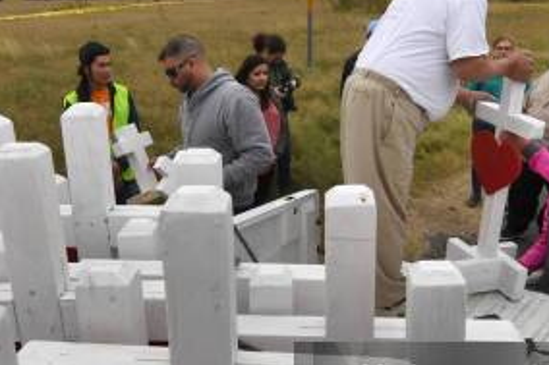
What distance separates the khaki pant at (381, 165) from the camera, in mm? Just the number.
4538
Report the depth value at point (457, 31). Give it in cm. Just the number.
433.1
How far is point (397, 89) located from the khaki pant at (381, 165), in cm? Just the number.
36.1
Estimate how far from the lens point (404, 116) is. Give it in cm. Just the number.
449.9
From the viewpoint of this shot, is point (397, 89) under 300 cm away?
No
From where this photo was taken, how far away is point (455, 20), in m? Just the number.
4.335
